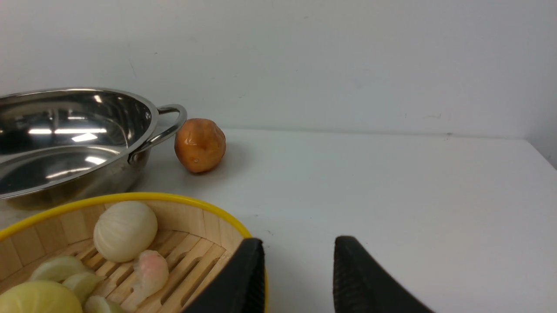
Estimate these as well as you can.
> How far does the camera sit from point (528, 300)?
That's 31.2 cm.
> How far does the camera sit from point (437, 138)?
That's 55.8 cm.
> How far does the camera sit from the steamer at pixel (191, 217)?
That's 33.7 cm.
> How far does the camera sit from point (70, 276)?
That's 28.4 cm.
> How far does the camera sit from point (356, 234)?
That's 38.0 cm.
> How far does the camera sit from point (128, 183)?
That's 41.4 cm.
